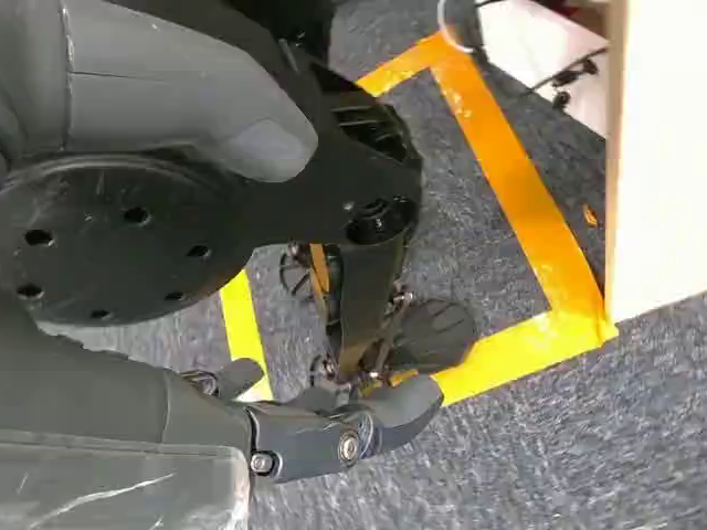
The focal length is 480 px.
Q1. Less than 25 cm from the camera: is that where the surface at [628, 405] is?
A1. no

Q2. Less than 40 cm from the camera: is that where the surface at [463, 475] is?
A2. no

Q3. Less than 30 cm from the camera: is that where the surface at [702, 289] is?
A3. no

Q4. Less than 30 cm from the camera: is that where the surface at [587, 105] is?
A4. no

